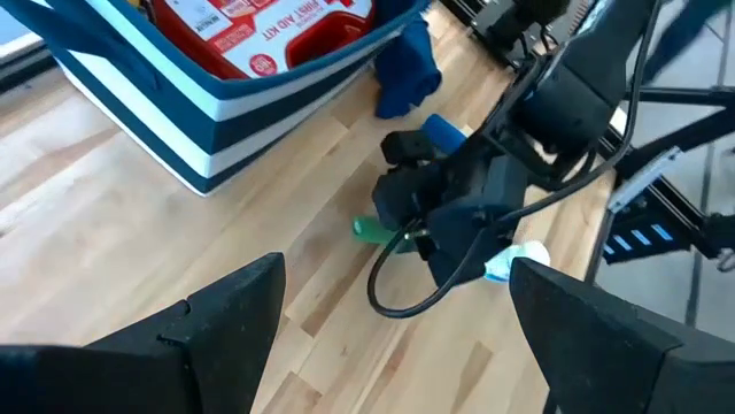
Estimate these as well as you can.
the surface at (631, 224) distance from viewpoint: 87.5 cm
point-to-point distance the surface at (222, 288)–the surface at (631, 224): 102.7 cm
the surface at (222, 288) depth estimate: 8.1 cm
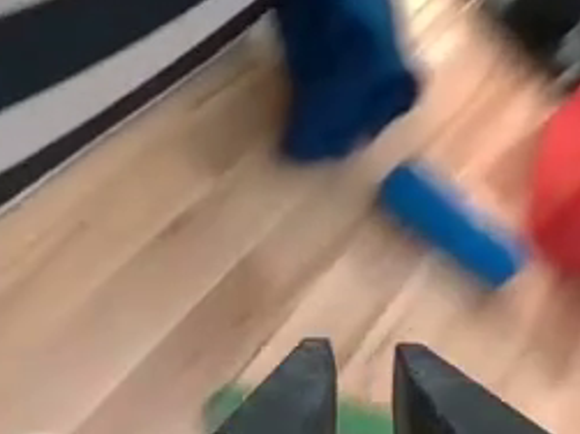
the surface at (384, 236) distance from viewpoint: 50.6 cm
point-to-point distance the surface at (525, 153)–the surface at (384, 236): 19.1 cm
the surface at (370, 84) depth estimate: 47.8 cm
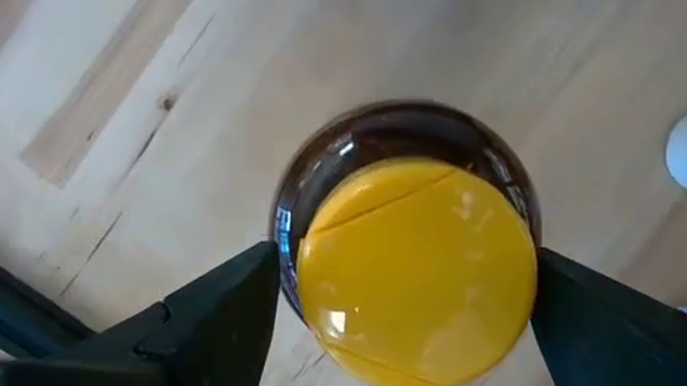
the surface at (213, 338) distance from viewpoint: 7.1 cm
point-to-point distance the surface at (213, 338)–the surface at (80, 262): 20.1 cm
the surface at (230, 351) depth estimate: 7.8 cm
